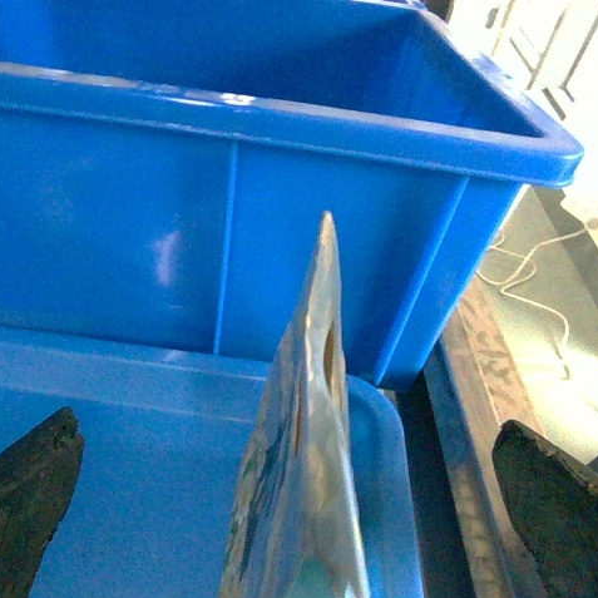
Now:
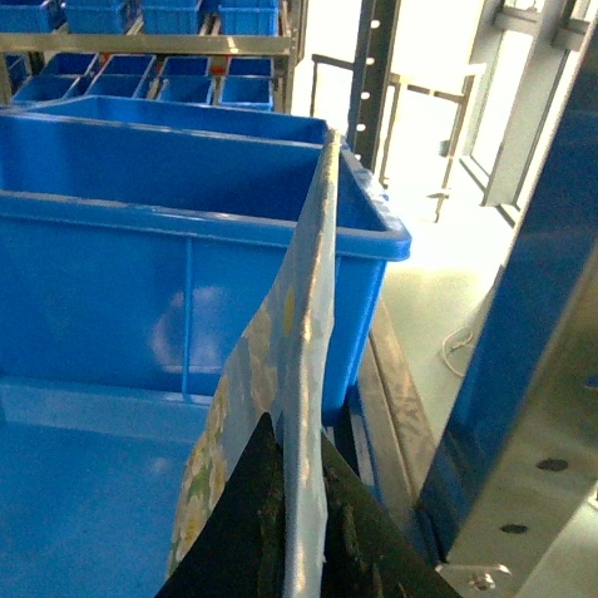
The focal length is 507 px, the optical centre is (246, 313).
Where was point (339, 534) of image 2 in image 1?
on the gripper
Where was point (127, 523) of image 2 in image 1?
[146, 543]
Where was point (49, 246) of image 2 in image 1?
[16, 151]
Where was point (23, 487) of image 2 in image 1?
out of view
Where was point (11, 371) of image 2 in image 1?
out of view
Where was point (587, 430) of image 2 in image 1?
out of view
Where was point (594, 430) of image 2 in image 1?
out of view
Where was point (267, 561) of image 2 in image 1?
on the gripper
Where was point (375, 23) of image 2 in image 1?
out of view
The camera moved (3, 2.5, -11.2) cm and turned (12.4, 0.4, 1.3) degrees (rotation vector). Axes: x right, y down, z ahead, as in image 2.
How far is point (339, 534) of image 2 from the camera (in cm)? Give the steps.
Match in image 1: it moves with the camera, so can't triangulate
Depth by eye ~ 6.8 cm
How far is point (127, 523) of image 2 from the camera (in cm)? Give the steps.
Match in image 1: (146, 543)
Lens distortion: small
With the camera's turn undone = (146, 543) rotated by (-12.4, -0.4, -1.3) degrees = (136, 696)
Disparity in y = 696 - 523 = 173 px
Pixels from centre = 696 - 313 = 383 px
Depth = (focal length * move down - pixels from centre * move ahead) / disparity = (507 * 2.5 - 383 * (-11.2)) / 173 = (1267.5 - (-4289.6)) / 173 = 5557.1 / 173 = 32.1 cm
